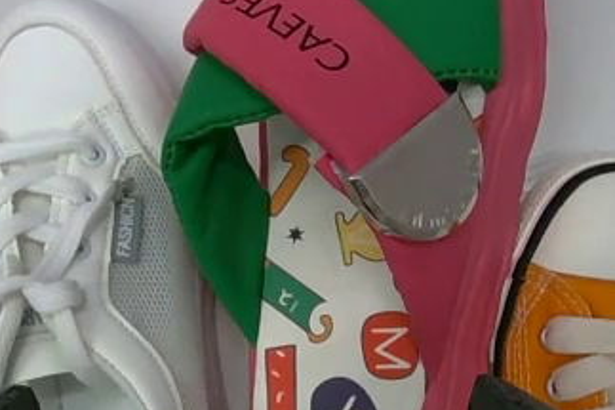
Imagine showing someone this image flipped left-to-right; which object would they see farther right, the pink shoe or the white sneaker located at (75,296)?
the white sneaker
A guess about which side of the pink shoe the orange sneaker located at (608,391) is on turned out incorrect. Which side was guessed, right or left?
left
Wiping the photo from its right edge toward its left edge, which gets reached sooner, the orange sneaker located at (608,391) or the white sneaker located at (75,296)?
the orange sneaker
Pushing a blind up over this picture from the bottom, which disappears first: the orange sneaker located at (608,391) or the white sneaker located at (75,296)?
the orange sneaker
